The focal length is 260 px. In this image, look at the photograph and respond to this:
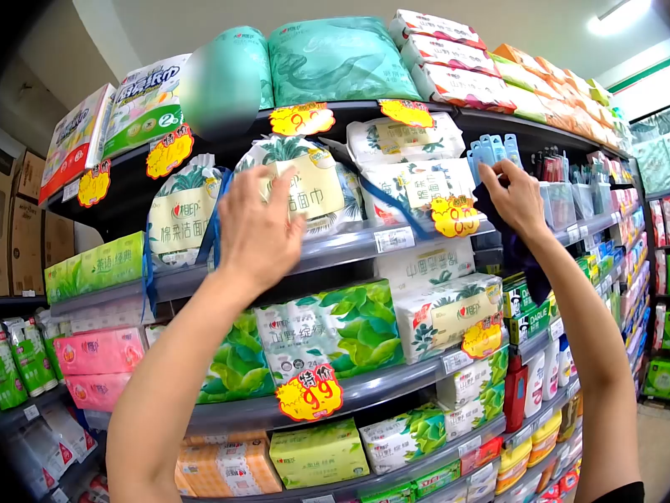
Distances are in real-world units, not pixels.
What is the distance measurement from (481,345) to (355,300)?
0.784ft

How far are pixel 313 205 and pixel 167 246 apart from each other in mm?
225

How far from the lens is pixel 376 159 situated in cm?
40.4

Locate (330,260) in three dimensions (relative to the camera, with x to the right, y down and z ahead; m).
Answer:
(-0.006, 0.012, 0.349)

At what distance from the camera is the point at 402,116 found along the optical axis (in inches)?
14.43

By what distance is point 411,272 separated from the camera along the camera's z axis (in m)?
0.454

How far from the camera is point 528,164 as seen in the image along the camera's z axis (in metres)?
0.558

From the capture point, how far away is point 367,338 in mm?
376

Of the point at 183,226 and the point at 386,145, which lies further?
the point at 386,145

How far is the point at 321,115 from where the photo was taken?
352mm

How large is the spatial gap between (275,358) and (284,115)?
0.371 meters

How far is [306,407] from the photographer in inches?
12.75

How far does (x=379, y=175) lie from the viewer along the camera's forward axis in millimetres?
392

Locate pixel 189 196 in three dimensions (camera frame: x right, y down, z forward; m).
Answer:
(-0.214, -0.082, 0.330)

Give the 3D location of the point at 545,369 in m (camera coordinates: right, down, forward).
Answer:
(0.549, 0.309, 0.452)

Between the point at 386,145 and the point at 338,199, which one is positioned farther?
the point at 386,145

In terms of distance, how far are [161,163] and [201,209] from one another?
0.358ft

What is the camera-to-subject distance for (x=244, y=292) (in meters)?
0.219

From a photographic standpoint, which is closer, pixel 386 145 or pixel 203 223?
pixel 203 223

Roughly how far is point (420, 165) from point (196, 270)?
0.382 meters

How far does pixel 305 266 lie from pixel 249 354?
0.546 feet
